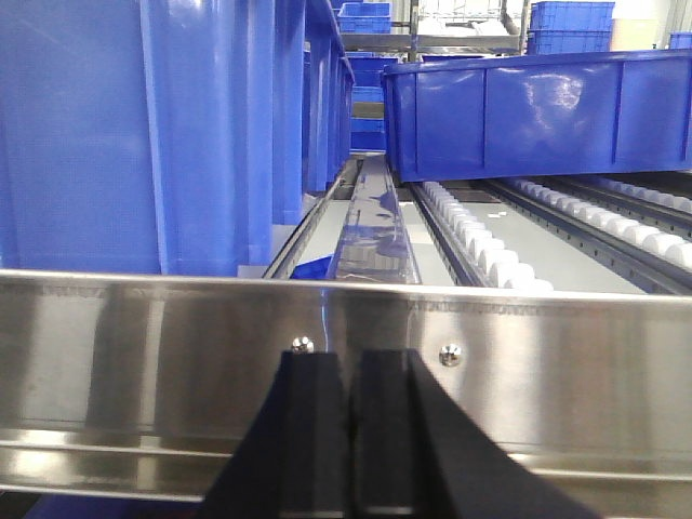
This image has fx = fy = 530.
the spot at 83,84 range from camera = 0.20 m
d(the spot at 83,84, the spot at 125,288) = 0.08 m
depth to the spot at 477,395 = 0.21 m
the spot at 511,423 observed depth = 0.21 m
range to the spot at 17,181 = 0.21 m
